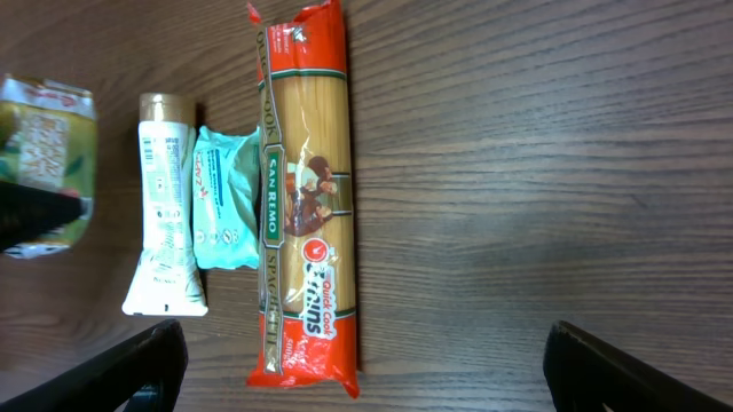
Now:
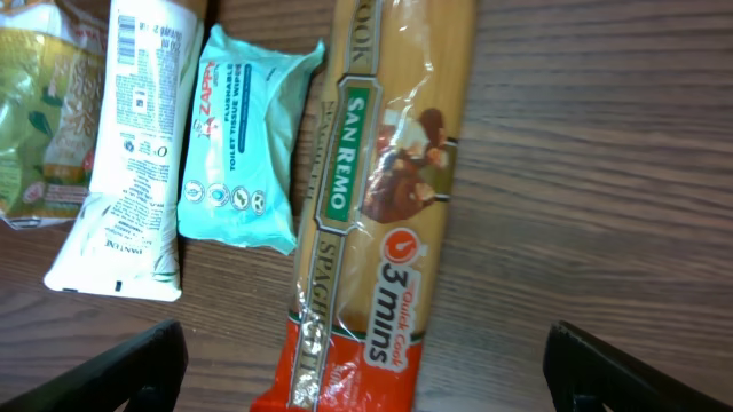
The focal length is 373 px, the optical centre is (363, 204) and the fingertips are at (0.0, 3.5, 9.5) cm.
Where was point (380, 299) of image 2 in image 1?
[308, 288]
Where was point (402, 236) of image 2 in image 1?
[315, 243]
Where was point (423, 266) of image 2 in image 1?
[334, 261]
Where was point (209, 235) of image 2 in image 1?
[214, 264]
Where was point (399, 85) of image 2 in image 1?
[294, 146]
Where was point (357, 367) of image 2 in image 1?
[302, 338]
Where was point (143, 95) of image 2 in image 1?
[161, 181]
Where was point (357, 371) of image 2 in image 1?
[302, 341]
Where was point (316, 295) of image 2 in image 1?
[271, 292]
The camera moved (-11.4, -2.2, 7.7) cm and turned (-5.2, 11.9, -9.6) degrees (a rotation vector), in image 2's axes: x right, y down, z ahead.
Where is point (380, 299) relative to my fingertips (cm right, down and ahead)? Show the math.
In image 1: (308, 288)
Lens distortion: small
Without the rotation = (308, 288) rotated by (5.2, -11.9, 9.6) degrees = (216, 239)
Parallax in x = 216 - 380 = -164 px
Pixels from centre = 216 - 363 = -147 px
Depth = (focal length * move right - pixels from centre * move ahead) / parallax = (373 * (-11.4) - (-147) * 7.7) / (-164) = (-4252.2 - (-1131.9)) / (-164) = -3120.3 / (-164) = 19.0 cm
Right of the camera = (x - centre x) * depth / focal length = (380 - 363) * 19.0 / 373 = 0.9 cm
Down from the camera = (y - centre y) * depth / focal length = (299 - 204) * 19.0 / 373 = 4.8 cm
Offset = (right, down, depth) - fingertips = (0.9, 4.8, 19.0) - (0.0, 3.5, 9.5) = (0.9, 1.3, 9.5) cm
Between the fingers? no
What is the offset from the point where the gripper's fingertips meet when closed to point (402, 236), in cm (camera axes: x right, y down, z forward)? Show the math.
In image 1: (315, 243)
Lens distortion: small
Without the rotation = (315, 243) rotated by (5.2, -11.9, 9.6) degrees = (230, 195)
Parallax in x = 230 - 402 = -172 px
Pixels from centre = 230 - 363 = -133 px
Depth = (focal length * move right - pixels from centre * move ahead) / parallax = (373 * (-11.4) - (-133) * 7.7) / (-172) = (-4252.2 - (-1024.1)) / (-172) = -3228.1 / (-172) = 18.8 cm
Right of the camera = (x - centre x) * depth / focal length = (402 - 363) * 18.8 / 373 = 2.0 cm
Down from the camera = (y - centre y) * depth / focal length = (236 - 204) * 18.8 / 373 = 1.6 cm
Offset = (right, down, depth) - fingertips = (2.0, 1.6, 18.8) - (0.0, 3.5, 9.5) = (2.0, -1.9, 9.3) cm
Between the fingers? no
